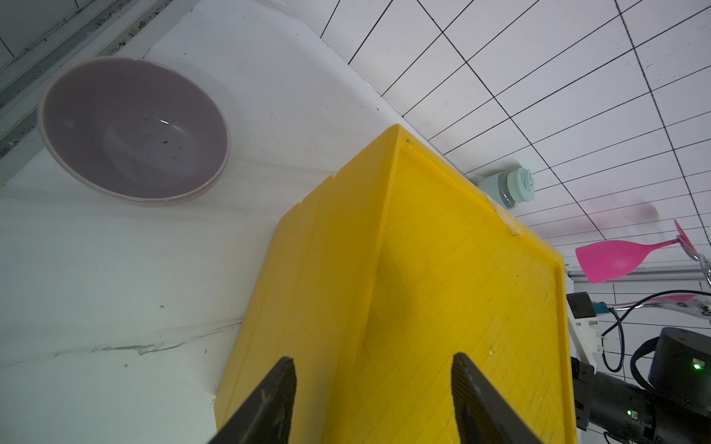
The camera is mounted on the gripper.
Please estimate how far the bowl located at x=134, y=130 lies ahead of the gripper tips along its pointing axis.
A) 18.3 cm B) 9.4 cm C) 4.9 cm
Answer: A)
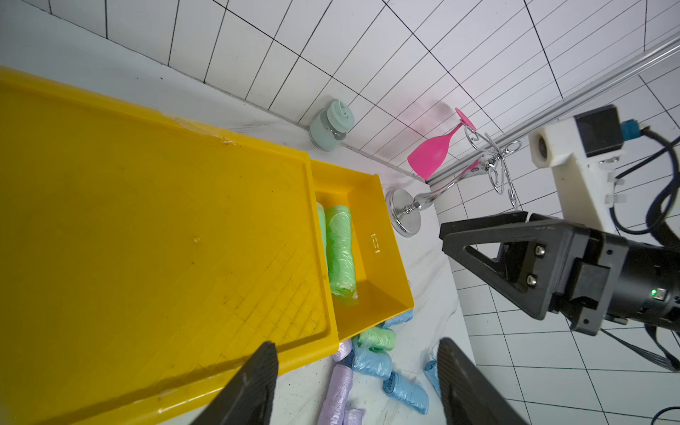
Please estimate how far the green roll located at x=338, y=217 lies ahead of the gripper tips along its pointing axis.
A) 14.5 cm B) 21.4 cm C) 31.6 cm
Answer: B)
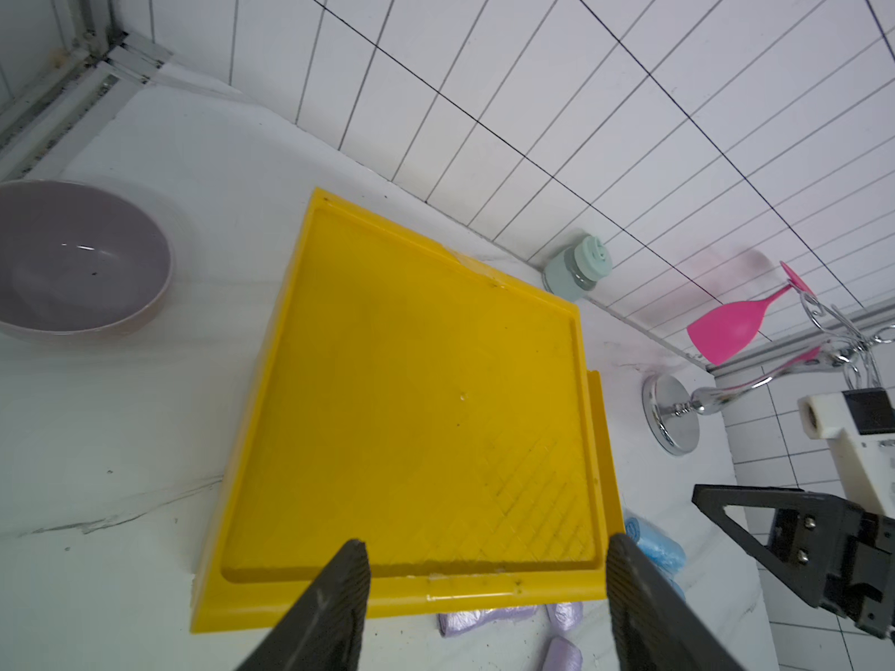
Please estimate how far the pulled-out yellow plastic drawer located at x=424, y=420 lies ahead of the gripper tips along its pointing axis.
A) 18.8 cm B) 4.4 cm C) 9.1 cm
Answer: C)
